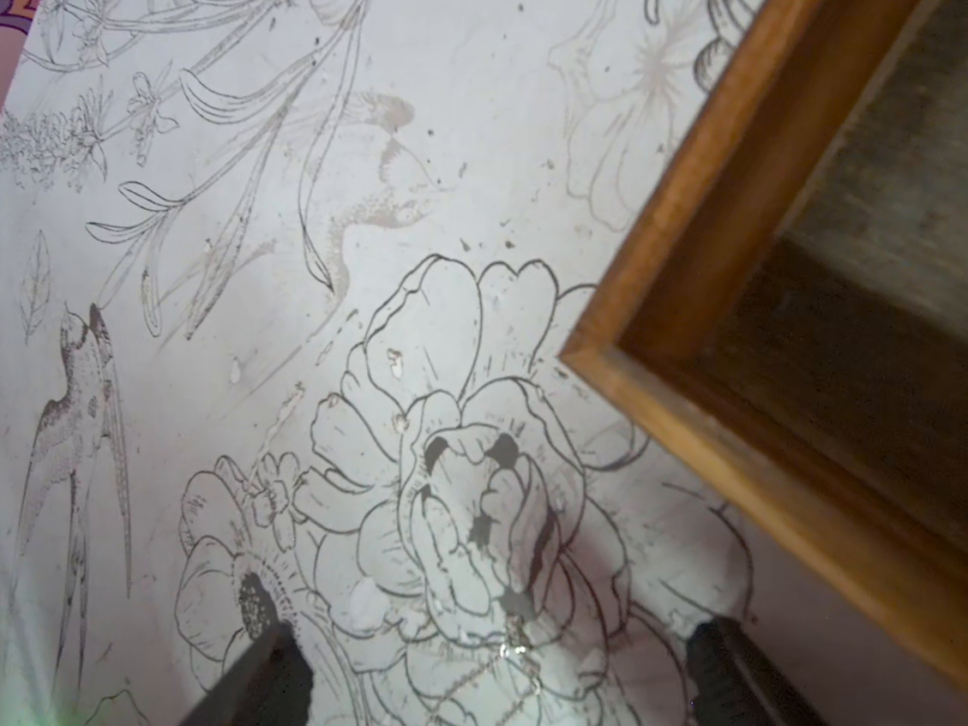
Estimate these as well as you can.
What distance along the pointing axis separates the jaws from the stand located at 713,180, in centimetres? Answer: roughly 0.7 cm
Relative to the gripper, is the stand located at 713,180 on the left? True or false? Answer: false
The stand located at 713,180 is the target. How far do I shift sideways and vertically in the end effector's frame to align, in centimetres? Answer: right 2.6 cm and up 7.2 cm
